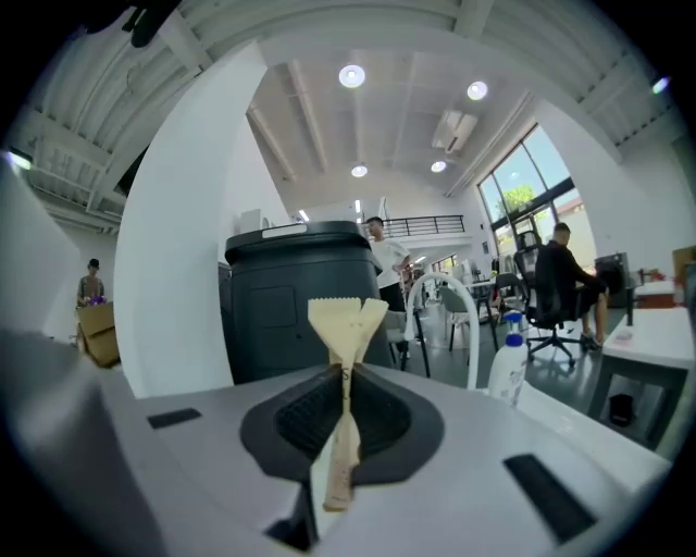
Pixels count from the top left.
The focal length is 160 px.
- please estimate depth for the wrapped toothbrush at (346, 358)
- About 4.0 in.
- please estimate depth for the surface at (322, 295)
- About 18.7 in.
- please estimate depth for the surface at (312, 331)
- About 18.0 in.
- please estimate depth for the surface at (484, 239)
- About 182.2 in.
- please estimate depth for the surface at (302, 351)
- About 17.7 in.
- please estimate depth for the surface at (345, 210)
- About 218.2 in.
